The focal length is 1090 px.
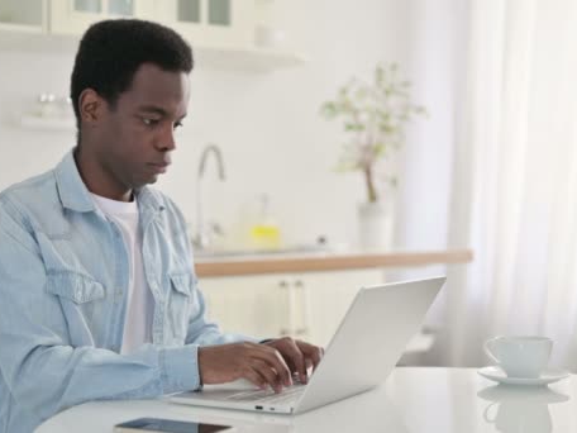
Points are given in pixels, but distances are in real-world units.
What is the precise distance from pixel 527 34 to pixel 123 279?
8.15ft

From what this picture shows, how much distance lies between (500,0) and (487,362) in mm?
1299

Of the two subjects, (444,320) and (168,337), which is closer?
(168,337)

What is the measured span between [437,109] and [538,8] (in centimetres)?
64

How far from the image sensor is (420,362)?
4239mm

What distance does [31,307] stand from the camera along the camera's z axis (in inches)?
57.9

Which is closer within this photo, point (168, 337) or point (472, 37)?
point (168, 337)

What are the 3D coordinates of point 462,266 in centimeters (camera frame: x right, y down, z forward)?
(64, 18, 399)

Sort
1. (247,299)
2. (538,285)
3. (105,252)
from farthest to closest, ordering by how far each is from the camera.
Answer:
(538,285)
(247,299)
(105,252)

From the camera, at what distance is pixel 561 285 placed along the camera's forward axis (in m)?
3.63

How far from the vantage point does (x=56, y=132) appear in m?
3.51

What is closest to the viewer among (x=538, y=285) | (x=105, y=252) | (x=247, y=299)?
(x=105, y=252)

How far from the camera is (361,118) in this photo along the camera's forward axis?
4.27 meters

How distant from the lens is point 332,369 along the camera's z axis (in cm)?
131

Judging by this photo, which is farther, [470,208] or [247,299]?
[470,208]

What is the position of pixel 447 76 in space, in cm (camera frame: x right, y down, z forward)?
(61, -54, 419)

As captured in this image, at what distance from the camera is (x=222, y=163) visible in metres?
3.87

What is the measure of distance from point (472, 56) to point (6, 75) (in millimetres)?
1661

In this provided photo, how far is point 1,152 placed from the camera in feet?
11.2

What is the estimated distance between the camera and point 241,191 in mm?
3974

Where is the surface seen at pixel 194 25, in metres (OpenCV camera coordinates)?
(-0.30, -0.61, 3.48)

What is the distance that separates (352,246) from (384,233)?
0.38 metres

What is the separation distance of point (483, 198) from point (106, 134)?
2.47 m
